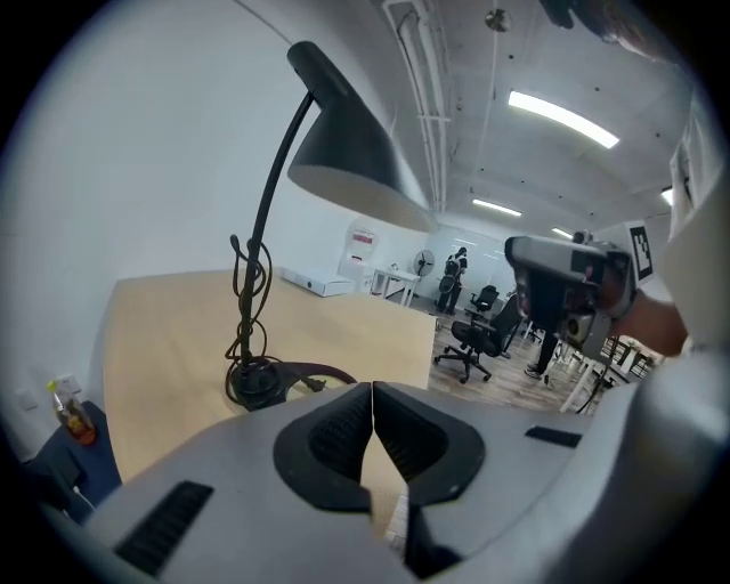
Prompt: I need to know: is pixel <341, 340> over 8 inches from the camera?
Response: Yep.

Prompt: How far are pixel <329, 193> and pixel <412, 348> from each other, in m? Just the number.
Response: 0.471

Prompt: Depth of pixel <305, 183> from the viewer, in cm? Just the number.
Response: 12.8

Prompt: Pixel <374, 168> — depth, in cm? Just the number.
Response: 9.8

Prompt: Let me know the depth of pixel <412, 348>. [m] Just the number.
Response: 0.498

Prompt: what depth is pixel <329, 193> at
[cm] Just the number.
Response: 13.7

